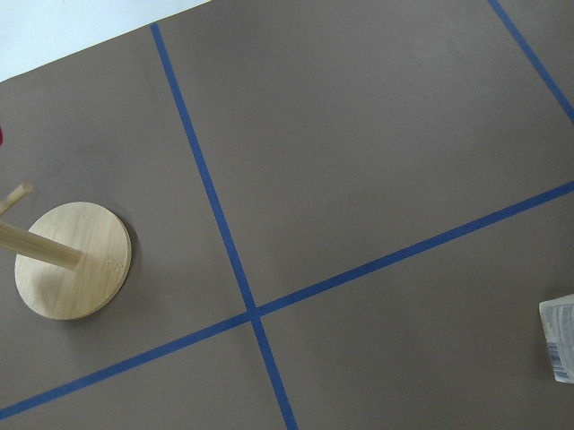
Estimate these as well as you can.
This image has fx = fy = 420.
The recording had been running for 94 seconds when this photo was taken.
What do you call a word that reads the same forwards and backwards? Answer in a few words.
A palindrome
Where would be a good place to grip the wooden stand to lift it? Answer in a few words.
By its upright post
What is the Euclidean distance between the point @ (x=560, y=339) and the surface at (x=451, y=93)? Use m. Digits only.
0.277
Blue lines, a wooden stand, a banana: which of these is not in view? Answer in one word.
Banana
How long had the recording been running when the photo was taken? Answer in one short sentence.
It had been running for 94 seconds.
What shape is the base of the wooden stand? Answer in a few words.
A flat, round disc
